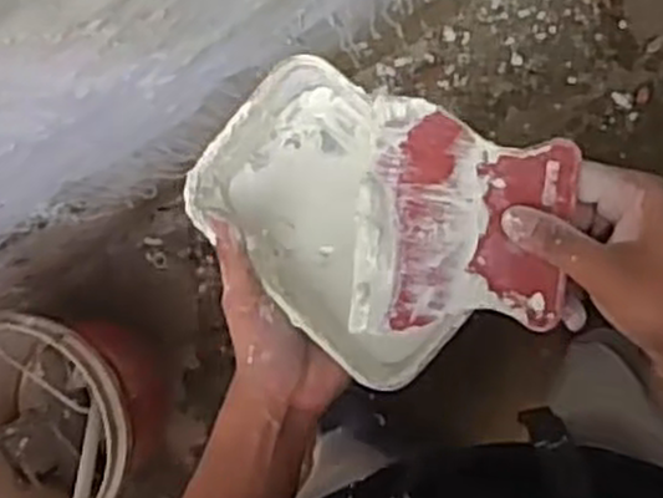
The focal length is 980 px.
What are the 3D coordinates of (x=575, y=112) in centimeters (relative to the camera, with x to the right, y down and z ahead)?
(40.3, -22.4, 160.4)

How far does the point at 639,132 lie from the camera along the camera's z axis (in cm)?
158.3

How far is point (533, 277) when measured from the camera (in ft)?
1.60

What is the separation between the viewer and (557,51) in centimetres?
161.5

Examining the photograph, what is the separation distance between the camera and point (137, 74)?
1084 mm

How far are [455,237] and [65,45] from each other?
1.821ft

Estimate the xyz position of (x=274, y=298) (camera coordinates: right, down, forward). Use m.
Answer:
(-0.032, 0.028, 0.557)

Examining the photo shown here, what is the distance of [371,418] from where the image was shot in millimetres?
1568

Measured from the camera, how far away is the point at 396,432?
155.9 centimetres

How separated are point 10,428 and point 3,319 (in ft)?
0.94

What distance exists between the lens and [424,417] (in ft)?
5.05

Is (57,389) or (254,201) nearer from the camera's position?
(254,201)

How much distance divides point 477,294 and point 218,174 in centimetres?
17.8

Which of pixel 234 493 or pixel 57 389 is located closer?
pixel 234 493

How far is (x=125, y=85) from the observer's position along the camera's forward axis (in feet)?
3.58

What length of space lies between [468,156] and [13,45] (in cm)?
51.4

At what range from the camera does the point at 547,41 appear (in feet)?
5.30

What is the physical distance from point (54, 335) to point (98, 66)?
45.2cm

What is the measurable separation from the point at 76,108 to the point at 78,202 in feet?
1.19

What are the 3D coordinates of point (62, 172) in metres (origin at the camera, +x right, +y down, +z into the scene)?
(-0.331, -0.094, 1.222)
